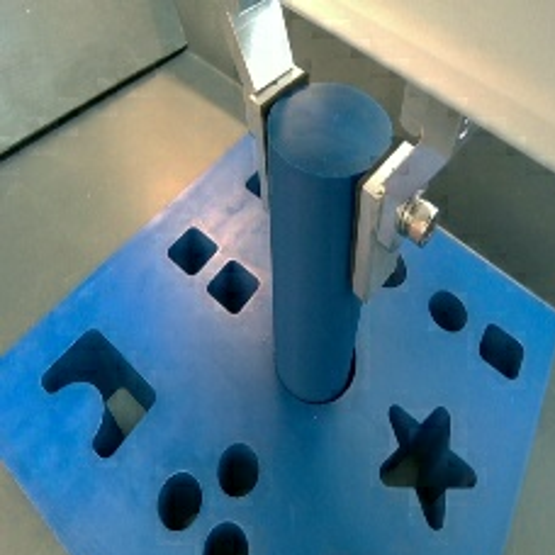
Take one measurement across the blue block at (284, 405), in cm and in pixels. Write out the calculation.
Real span ≈ 25.0 cm
Edge pixels: (25, 338), (524, 467)
Span in pixels = sqrt((524 - 25)^2 + (467 - 338)^2) = 515 px
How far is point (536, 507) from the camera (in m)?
0.221
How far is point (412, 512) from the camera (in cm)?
16.7
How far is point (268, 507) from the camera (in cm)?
16.3
